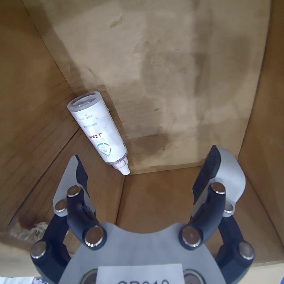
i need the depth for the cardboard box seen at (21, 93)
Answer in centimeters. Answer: 10.9
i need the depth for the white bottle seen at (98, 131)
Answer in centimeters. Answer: 16.6
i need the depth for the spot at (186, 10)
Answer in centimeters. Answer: 10.8
